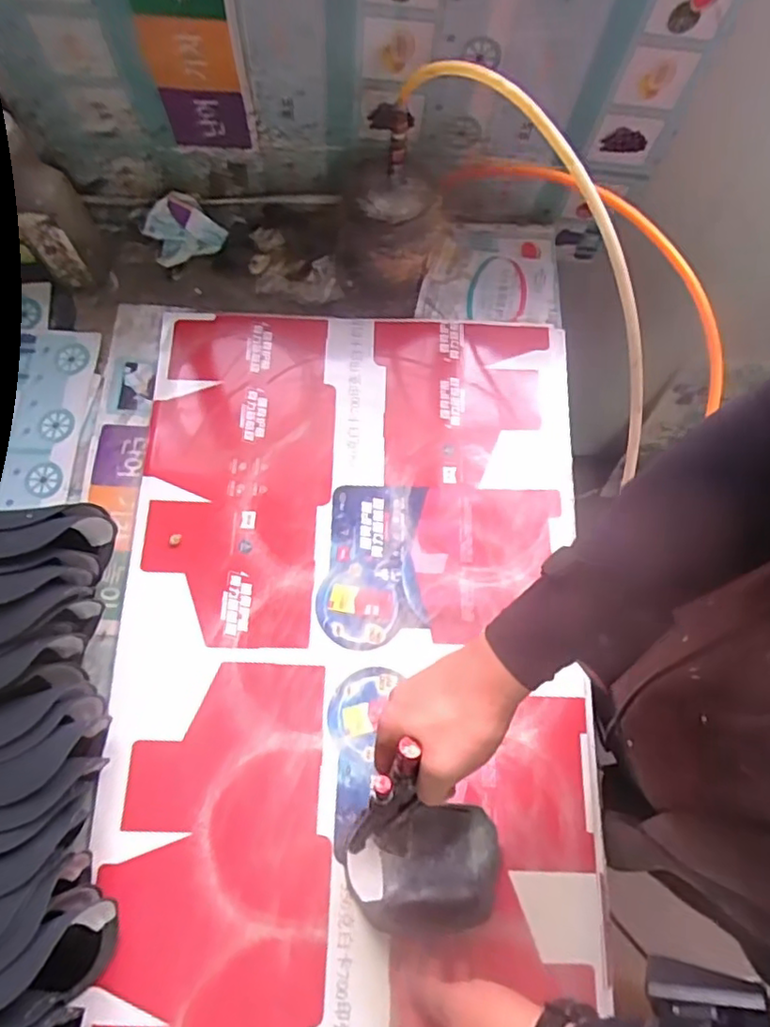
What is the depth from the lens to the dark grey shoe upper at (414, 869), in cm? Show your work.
Edges: (345, 868), (501, 868)
Physical size across the line of sight ≈ 13.7 cm
Size in pixels = 501 - 345 = 156 px
Focal length ≈ 630 px
Distance from the camera = focal length × physical size / size in pixels = 630 × 13.7 / 156 = 55.3 cm
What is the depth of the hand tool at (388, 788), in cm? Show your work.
Edges: (405, 737), (364, 848)
Physical size across the line of sight ≈ 8.0 cm
Size in pixels = √((405 - 364)² + (848 - 737)²) = 118 px
Distance from the camera = focal length × physical size / size in pixels = 630 × 8.0 / 118 = 42.7 cm
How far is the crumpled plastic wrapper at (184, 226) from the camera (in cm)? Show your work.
Edges: (158, 200), (214, 255)
Physical size across the line of sight ≈ 9.5 cm
Size in pixels = √((214 - 158)² + (255 - 200)²) = 78 px
Distance from the camera = focal length × physical size / size in pixels = 630 × 9.5 / 78 = 76.7 cm
